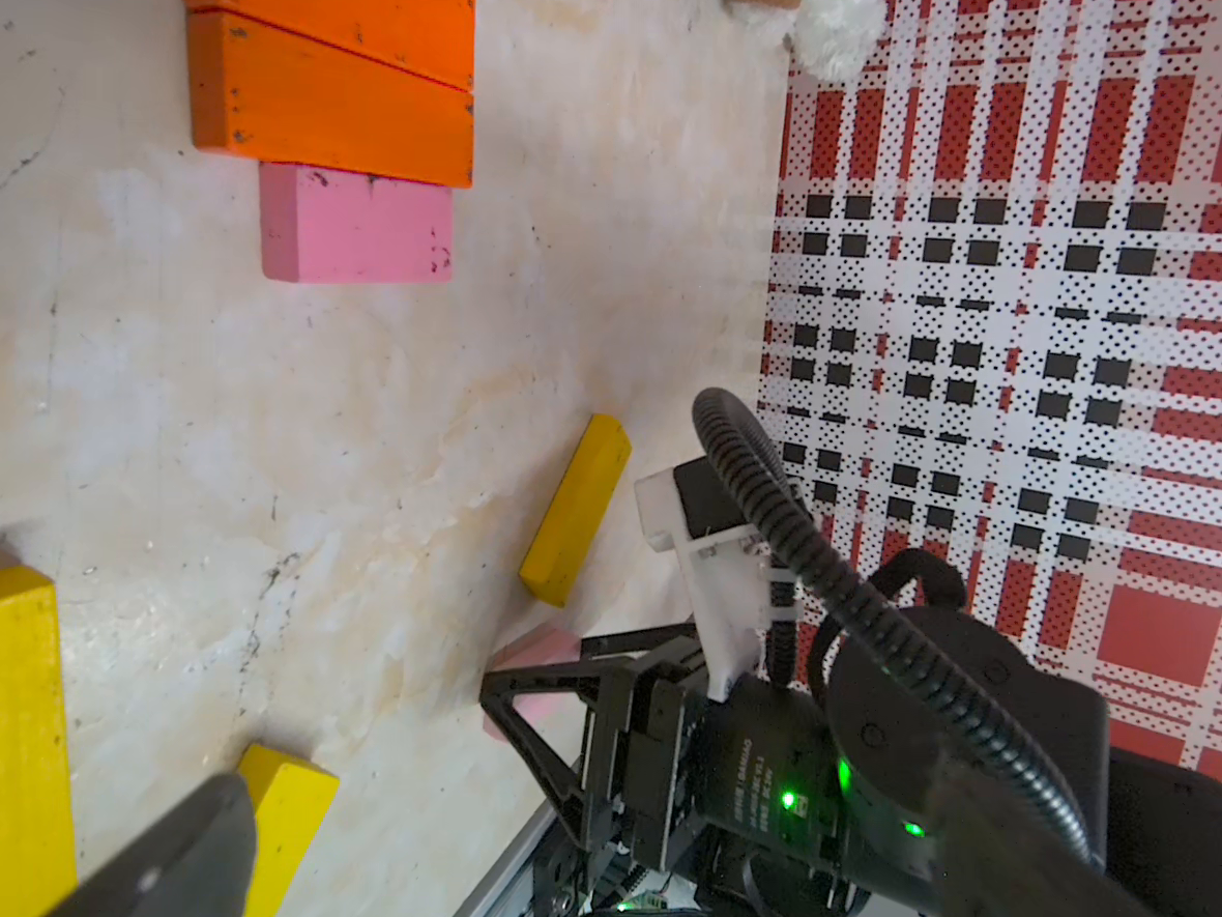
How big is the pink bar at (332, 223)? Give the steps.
Actual span: about 6.1 cm
Opposite edges: (261, 223), (452, 223)
Apparent span = 452 - 261 = 191 px
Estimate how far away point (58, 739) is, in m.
0.152
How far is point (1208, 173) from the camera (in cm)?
49.7
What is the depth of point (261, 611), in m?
0.210
